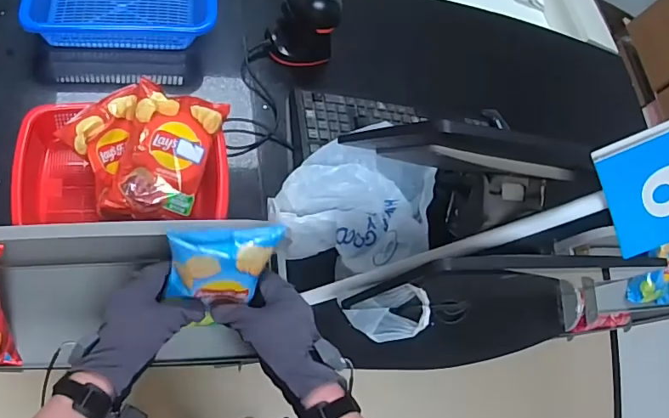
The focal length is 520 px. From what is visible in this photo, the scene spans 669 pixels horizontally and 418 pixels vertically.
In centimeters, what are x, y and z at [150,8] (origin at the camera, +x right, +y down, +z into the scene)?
(-29.0, -35.5, 81.5)

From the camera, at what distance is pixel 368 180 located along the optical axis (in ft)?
2.453

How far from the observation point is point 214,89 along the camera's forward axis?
2.711 feet

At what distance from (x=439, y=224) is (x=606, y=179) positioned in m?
0.360

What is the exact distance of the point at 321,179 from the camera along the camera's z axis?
2.390ft

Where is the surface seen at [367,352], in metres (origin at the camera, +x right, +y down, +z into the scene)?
(0.057, 0.222, 0.808)

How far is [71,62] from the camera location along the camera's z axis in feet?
2.469

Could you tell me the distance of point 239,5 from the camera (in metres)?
0.904

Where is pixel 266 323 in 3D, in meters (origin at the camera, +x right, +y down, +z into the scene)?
(-0.076, 0.128, 0.575)

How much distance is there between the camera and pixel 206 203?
720mm

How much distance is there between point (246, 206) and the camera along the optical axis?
80.8cm

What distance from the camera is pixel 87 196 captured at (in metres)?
0.680

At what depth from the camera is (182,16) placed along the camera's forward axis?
0.819 m
